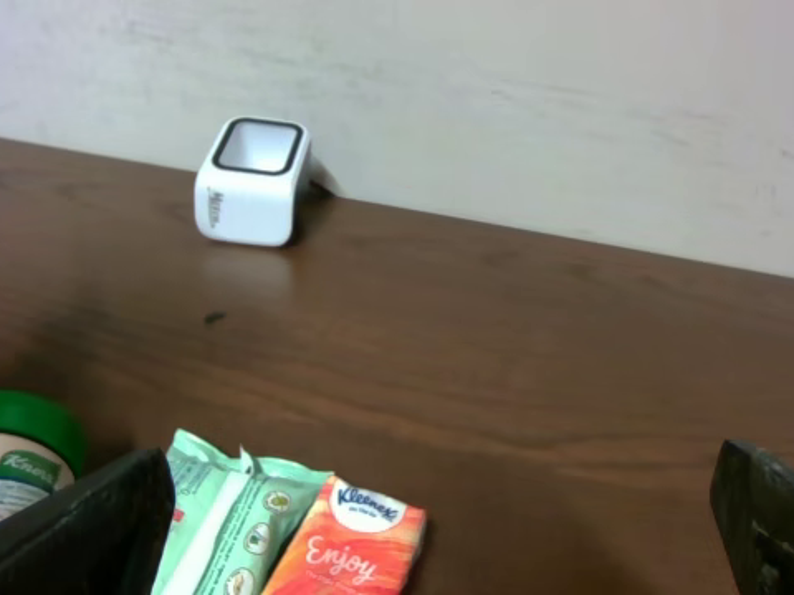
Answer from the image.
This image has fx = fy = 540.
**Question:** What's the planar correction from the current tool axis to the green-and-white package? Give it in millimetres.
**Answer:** Left 83 millimeters; down 107 millimeters.

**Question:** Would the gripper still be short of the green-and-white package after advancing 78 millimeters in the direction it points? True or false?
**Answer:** True.

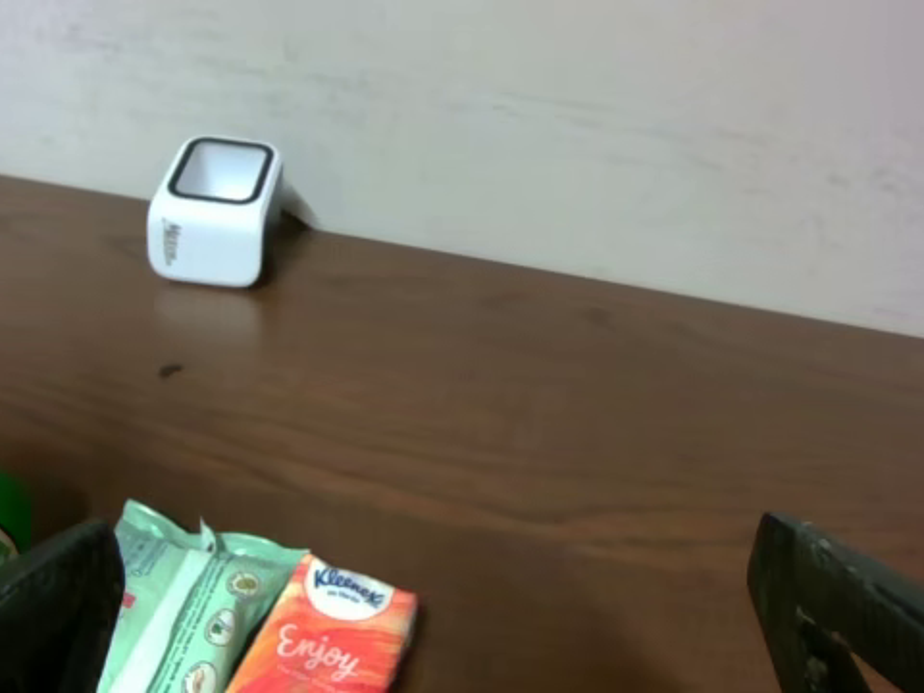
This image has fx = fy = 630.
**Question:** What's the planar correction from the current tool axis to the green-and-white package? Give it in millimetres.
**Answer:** Left 83 millimeters; down 107 millimeters.

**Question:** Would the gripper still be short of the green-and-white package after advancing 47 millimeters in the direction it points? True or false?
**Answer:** True.

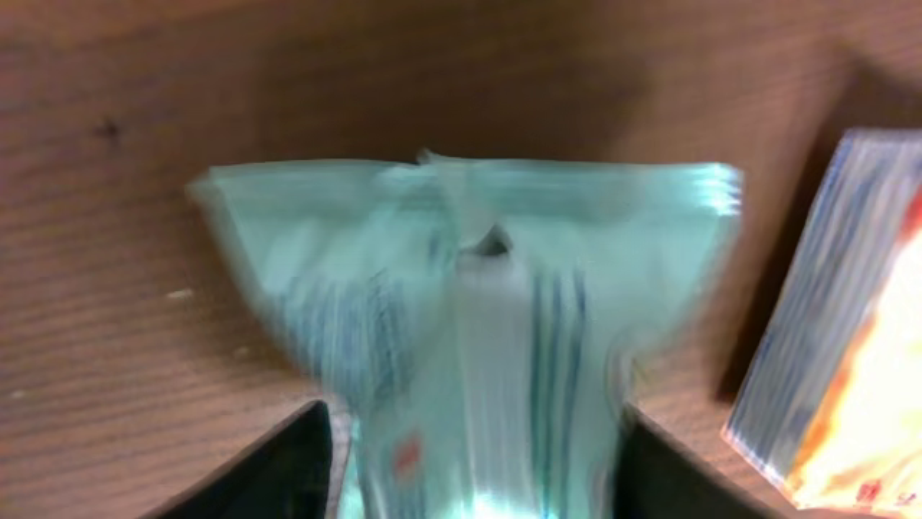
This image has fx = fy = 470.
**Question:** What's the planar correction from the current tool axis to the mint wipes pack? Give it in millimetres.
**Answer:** Right 1 millimeter; up 31 millimeters.

